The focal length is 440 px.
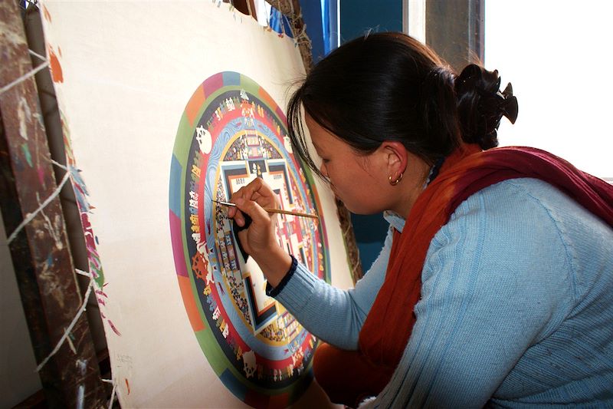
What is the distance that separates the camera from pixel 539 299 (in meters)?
0.55

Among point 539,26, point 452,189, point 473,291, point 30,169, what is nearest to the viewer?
point 30,169

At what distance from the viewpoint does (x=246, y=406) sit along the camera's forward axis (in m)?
0.80

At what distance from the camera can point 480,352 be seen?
535mm

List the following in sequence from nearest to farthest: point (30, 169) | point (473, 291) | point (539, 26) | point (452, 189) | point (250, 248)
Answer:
point (30, 169) → point (473, 291) → point (452, 189) → point (250, 248) → point (539, 26)

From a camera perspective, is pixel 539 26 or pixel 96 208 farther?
pixel 539 26

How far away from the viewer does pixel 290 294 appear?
3.13 ft

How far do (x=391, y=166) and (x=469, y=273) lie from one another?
1.02 ft

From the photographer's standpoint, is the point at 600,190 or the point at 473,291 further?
the point at 600,190

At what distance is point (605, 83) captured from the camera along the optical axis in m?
1.89

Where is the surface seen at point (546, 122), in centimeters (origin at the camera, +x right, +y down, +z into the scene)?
(107, -37, 196)

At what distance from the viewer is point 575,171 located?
70 centimetres

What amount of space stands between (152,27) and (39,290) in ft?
1.45

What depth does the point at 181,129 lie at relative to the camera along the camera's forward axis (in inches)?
28.6

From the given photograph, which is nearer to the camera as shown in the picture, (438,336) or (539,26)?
(438,336)

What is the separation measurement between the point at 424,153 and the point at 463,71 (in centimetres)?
16

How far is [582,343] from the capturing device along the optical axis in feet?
2.05

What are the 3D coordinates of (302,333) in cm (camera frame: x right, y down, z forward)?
(-1, 31, 107)

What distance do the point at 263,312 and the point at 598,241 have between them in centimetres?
62

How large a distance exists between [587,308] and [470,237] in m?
0.21

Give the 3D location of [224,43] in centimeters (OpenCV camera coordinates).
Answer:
(-17, -32, 89)

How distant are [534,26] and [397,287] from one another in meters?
1.66

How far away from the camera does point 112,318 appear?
1.79 ft
